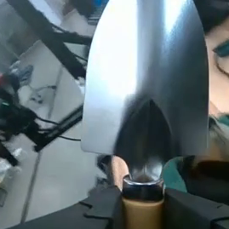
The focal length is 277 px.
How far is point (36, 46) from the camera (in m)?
4.918
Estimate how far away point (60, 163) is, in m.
2.763
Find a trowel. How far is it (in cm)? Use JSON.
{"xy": [145, 79], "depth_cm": 9.8}
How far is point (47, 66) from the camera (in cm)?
478.5
